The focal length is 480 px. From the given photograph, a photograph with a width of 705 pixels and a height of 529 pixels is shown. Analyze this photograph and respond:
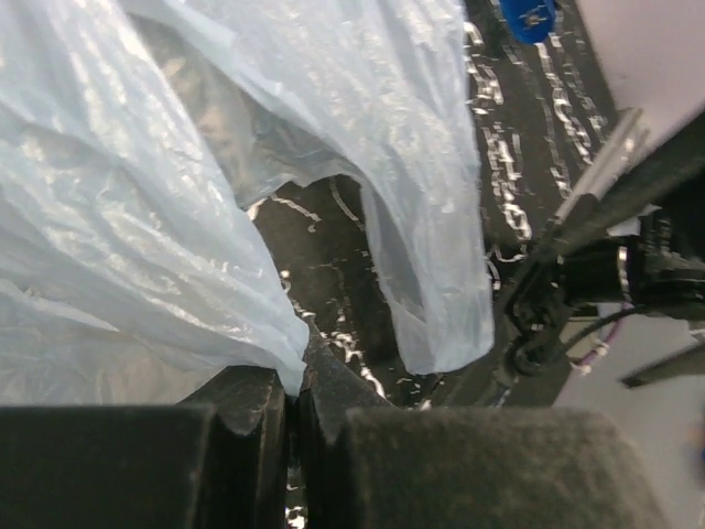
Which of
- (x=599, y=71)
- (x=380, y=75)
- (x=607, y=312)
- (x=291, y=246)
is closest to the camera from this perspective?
(x=380, y=75)

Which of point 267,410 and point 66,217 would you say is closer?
point 267,410

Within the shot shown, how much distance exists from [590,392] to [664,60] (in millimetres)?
389

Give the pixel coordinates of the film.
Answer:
[62, 198]

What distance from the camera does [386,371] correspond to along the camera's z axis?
0.335 m

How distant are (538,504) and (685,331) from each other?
816 millimetres

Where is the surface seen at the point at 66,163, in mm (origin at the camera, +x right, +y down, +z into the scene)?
(-67, -24, 105)

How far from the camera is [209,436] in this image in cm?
3.6

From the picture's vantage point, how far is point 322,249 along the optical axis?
30.6 cm

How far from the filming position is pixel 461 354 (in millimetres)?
294

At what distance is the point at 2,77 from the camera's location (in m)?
0.101

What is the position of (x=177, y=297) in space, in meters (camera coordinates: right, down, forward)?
(-0.042, 0.008, 0.110)

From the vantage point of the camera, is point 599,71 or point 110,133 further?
point 599,71

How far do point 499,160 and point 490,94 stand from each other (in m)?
0.060

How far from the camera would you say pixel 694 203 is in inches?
9.21

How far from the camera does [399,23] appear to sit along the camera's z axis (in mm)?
244

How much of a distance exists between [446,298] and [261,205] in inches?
4.74

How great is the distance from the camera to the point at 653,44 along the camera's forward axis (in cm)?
58.0
